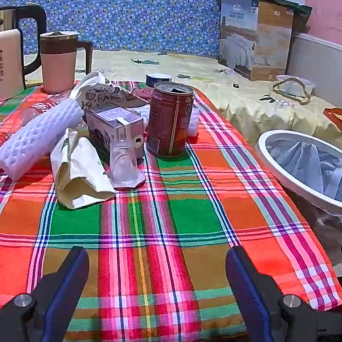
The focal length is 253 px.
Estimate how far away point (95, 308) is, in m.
0.15
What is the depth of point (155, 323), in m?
0.14
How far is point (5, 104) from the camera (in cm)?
43.3
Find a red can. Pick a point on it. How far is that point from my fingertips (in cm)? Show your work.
Where the fingertips would meet: at (155, 250), depth ≈ 13.1 cm
Red can: at (170, 119), depth ≈ 28.4 cm
Ahead = object depth − fingertip depth = 28.4 − 13.1 = 15.3 cm
Right of the fingertips ≈ 1.6 cm
Down from the fingertips ≈ -10.9 cm
Distance = √(ahead² + right² + down²) = √(15.3² + 1.6² + (-10.9)²) = 18.9 cm
